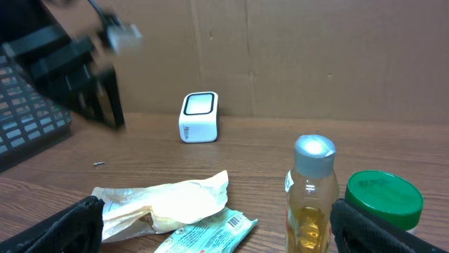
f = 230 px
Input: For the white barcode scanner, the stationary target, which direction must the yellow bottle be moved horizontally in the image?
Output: left
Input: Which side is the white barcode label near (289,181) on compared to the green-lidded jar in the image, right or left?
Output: left
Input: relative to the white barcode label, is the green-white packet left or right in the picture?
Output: left
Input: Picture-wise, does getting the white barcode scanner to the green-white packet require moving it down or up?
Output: down
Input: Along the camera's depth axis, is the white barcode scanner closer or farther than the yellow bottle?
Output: farther
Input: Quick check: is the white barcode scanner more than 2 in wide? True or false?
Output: true
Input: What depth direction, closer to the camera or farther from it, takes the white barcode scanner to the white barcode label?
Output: closer
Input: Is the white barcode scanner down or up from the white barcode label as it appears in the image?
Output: up
